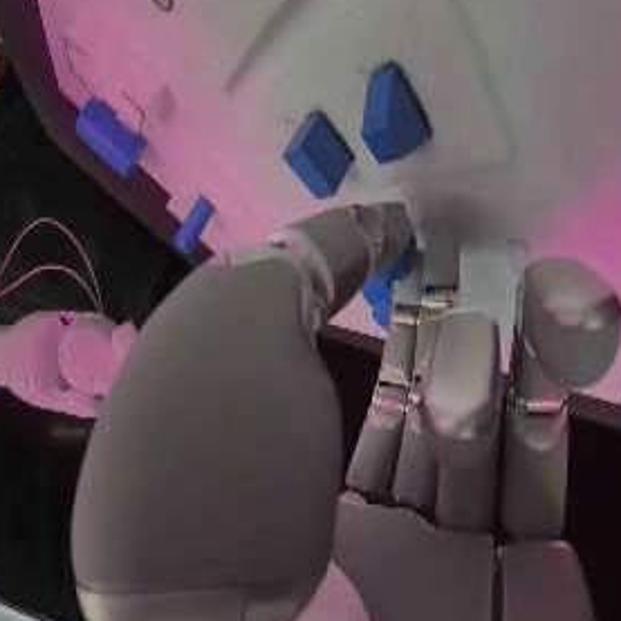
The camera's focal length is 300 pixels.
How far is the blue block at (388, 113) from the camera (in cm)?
7.9
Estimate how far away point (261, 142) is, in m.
0.143
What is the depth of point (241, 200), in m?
0.214
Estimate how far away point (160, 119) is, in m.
0.178
